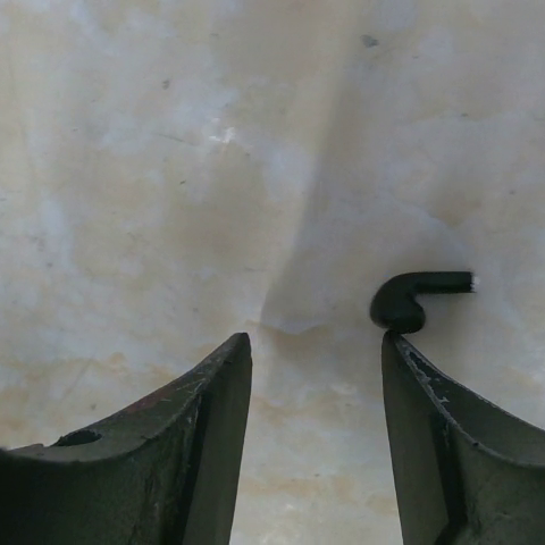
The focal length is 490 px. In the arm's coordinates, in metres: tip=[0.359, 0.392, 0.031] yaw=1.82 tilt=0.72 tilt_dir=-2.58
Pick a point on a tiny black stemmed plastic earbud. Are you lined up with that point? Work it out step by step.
Tiny black stemmed plastic earbud: at (397, 312)
Where the gripper would land if it went straight down: (324, 334)
Offset right in the picture ≈ 0.024 m
Offset up in the picture ≈ 0.008 m
Picture right, in the arm's axes = (cos(yaw), sin(yaw)) = (cos(1.82), sin(1.82)) = (-0.247, 0.969)
Picture up, in the arm's axes = (-sin(yaw), cos(yaw)) = (-0.969, -0.247)
Move = offset right × picture right + offset up × picture up = 0.024 × (-0.247, 0.969) + 0.008 × (-0.969, -0.247) = (-0.014, 0.021) m
Goal = tip + move = (0.359, 0.392) + (-0.014, 0.021) = (0.345, 0.413) m
Distance to move = √((-0.014)² + 0.021²) = 0.025 m
Lined up (within 0.02 m)? 0.025 ≥ 0.02, so no
